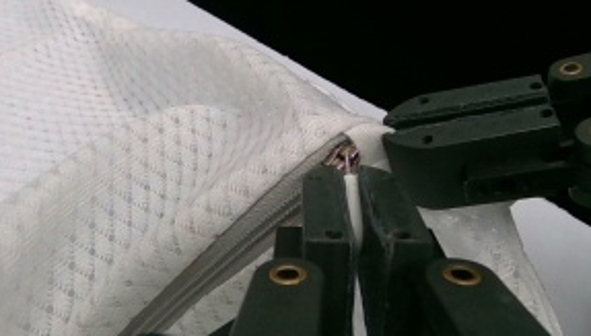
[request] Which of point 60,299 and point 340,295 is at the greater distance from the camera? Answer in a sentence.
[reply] In this photo, of point 60,299 and point 340,295, the more distant one is point 60,299.
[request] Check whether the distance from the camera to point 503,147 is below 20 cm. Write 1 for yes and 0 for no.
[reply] 1
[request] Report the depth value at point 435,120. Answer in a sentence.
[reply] Seen from the camera, point 435,120 lies at a depth of 11.5 cm.
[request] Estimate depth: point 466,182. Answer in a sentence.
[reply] From the viewpoint of this photo, point 466,182 is 10.6 cm away.
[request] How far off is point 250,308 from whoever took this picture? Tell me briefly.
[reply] Point 250,308 appears at a camera distance of 6.3 cm.
